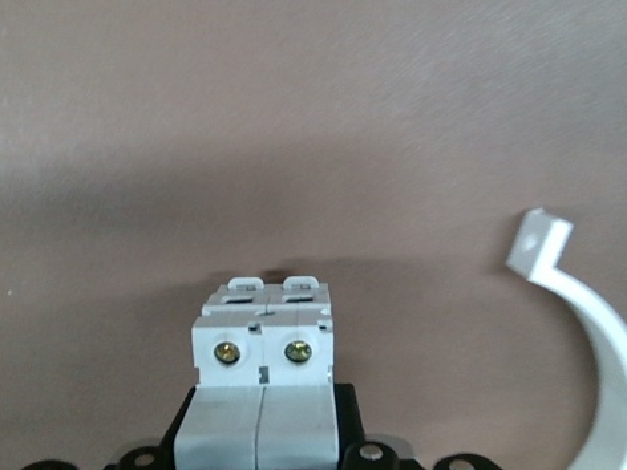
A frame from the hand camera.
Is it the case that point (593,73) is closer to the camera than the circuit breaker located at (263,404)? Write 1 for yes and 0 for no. 0
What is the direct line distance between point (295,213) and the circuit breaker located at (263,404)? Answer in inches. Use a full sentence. The Euclidean distance from point (295,213) to the circuit breaker located at (263,404) measures 2.9 in.
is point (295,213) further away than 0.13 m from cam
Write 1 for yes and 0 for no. 1
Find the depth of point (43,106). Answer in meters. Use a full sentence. Point (43,106) has a depth from the camera of 0.174 m.
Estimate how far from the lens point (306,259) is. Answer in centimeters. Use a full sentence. The camera is separated from point (306,259) by 18.4 cm.
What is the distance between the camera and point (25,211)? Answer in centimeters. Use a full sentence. Relative to the camera, point (25,211) sits at a depth of 18.2 cm.
